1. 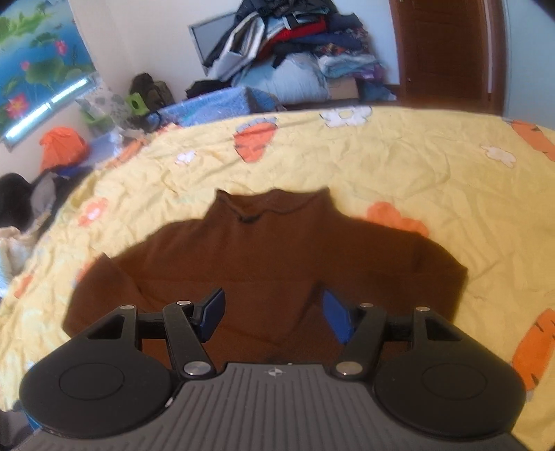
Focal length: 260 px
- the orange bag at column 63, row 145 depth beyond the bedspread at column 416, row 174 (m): 0.74
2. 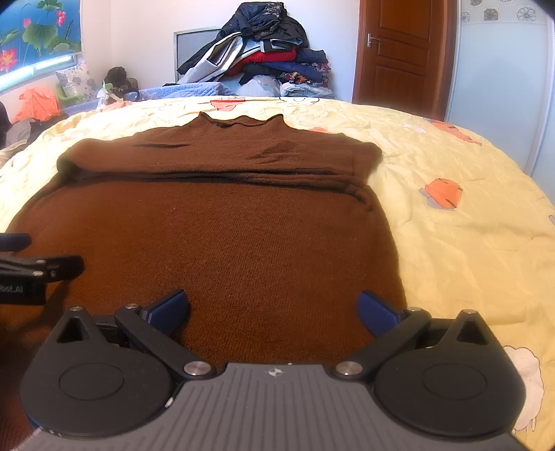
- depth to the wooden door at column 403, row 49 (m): 1.75
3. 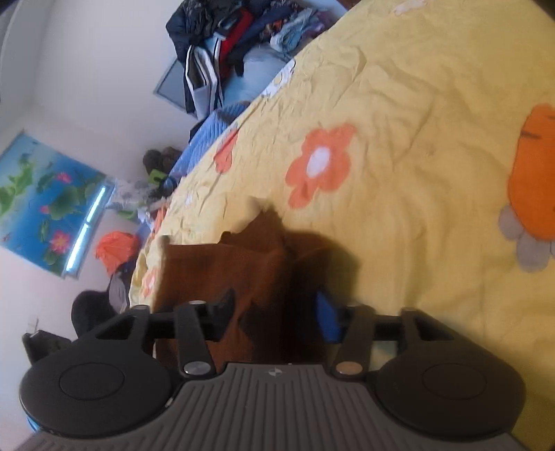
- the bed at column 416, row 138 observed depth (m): 0.16
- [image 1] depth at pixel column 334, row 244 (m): 0.26
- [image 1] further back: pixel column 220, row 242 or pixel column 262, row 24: pixel column 262, row 24
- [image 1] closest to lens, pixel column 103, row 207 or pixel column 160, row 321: pixel column 160, row 321
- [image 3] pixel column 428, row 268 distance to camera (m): 0.12
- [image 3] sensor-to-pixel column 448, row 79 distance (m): 0.14
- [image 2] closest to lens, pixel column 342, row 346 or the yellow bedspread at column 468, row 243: pixel column 342, row 346
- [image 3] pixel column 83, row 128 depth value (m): 2.32
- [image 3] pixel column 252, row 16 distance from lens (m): 1.31
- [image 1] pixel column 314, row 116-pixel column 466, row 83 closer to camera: pixel column 314, row 116
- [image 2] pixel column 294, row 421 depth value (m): 0.04
